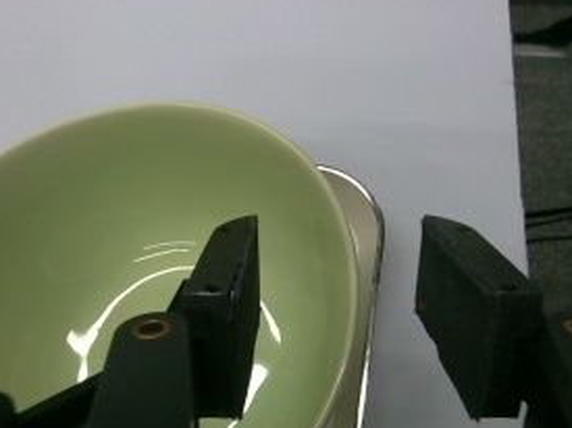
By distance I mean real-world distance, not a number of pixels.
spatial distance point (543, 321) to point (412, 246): 4.2 in
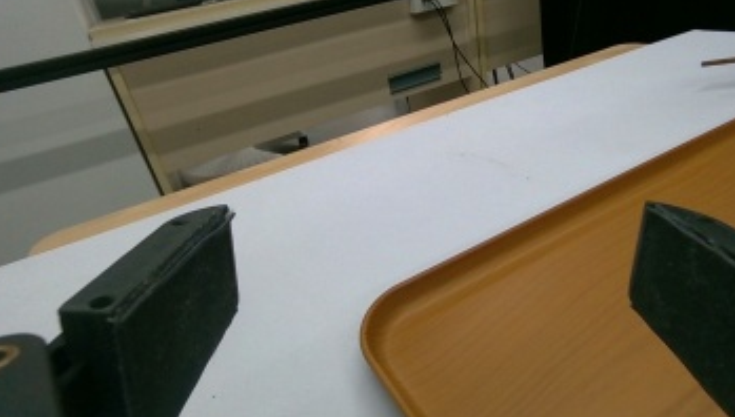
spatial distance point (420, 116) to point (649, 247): 17.8 in
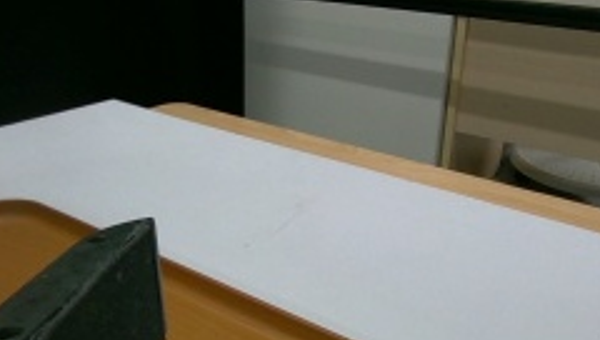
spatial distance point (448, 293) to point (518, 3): 33.7 in
